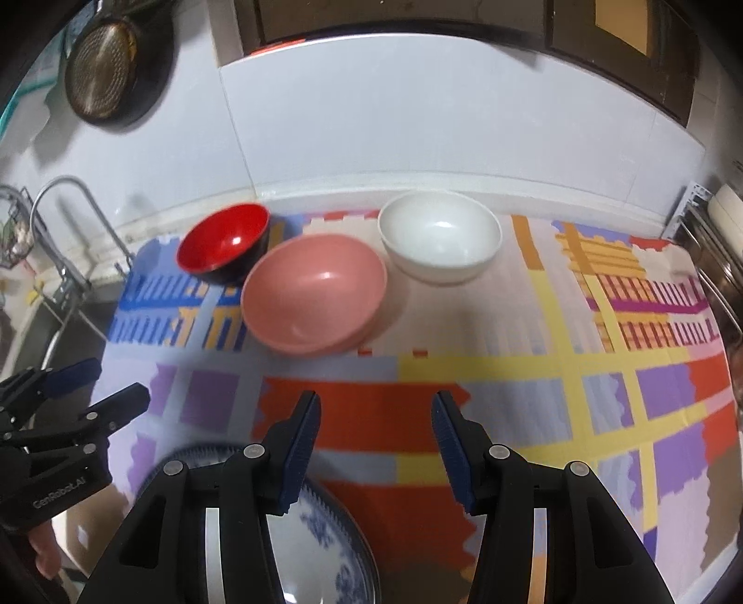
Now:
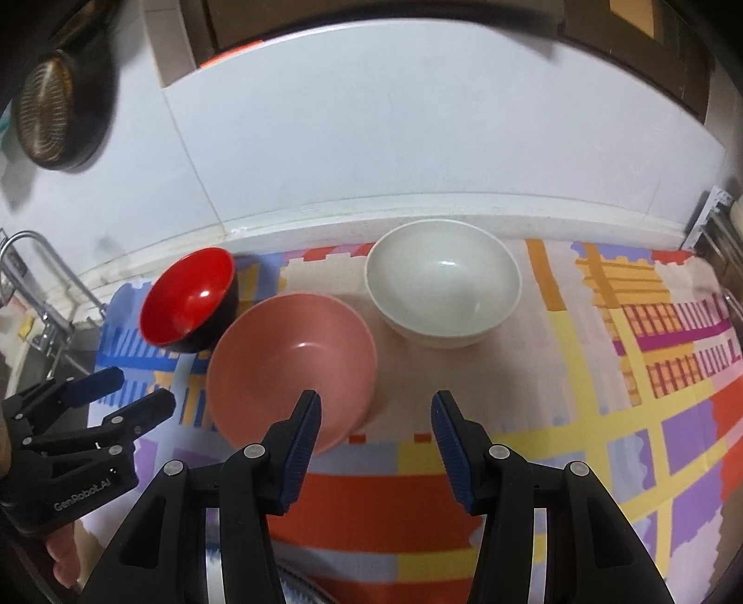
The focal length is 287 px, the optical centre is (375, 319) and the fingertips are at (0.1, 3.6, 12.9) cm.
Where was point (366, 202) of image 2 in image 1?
[379, 176]
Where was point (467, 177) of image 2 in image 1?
[463, 160]
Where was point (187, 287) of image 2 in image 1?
[221, 233]
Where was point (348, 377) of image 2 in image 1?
[360, 298]
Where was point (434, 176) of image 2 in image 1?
[436, 159]
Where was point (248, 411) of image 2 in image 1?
[273, 326]
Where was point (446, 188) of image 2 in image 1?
[446, 169]
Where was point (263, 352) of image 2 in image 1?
[288, 280]
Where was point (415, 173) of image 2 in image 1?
[420, 155]
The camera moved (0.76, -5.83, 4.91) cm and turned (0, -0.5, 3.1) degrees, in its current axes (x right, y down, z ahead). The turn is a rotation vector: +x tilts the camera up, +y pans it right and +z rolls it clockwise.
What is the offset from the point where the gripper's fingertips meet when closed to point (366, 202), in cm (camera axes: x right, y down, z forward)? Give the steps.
Same point in image 1: (379, 176)
Lens distortion: too large to triangulate
Depth ≈ 27.3 cm
Right of the camera ≈ -0.9 cm
Down from the camera ≈ -11.9 cm
From the fingertips = (right, down, depth) − fingertips = (-0.9, -11.9, 27.3) − (0.1, 3.6, 12.9) = (-1.0, -15.5, 14.4) cm
Between the fingers? no
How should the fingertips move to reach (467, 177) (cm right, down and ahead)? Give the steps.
Same point in image 1: (463, 160)
Lens distortion: too large to triangulate
Depth ≈ 24.7 cm
Right of the camera ≈ 9.1 cm
Down from the camera ≈ -14.0 cm
From the fingertips = (right, down, depth) − fingertips = (9.1, -14.0, 24.7) − (0.1, 3.6, 12.9) = (9.0, -17.6, 11.8) cm
Between the fingers? no
